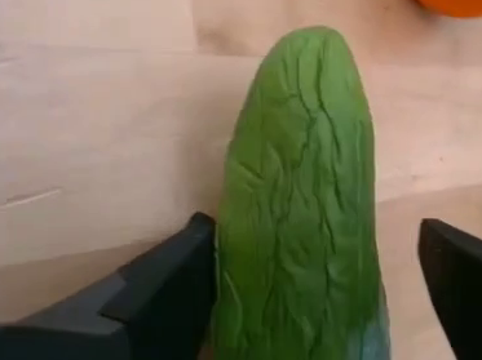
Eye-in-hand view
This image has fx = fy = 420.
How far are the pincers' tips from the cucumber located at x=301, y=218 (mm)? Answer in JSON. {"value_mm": 31}
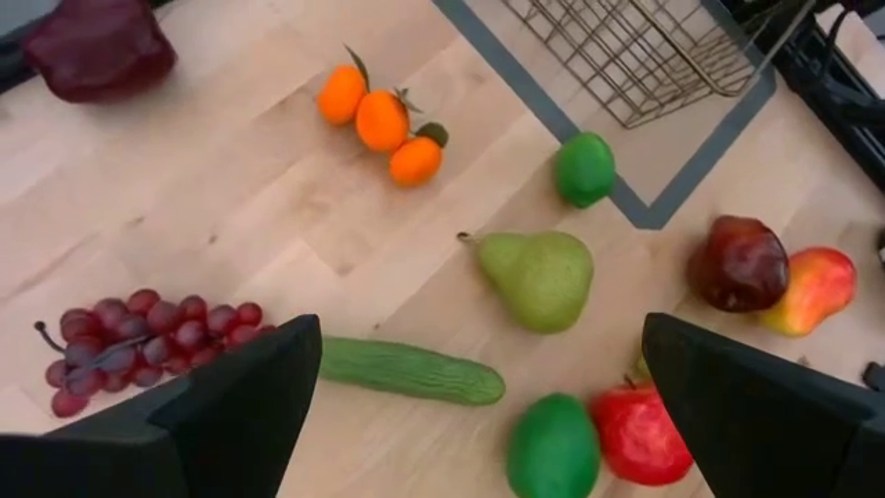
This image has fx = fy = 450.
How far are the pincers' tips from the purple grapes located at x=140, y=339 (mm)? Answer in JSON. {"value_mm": 255}
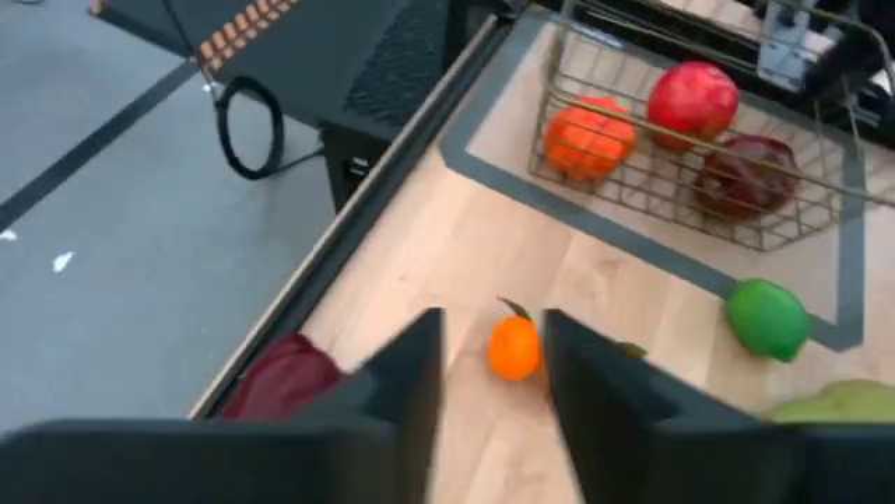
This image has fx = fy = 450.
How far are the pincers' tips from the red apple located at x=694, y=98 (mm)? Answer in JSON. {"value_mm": 416}
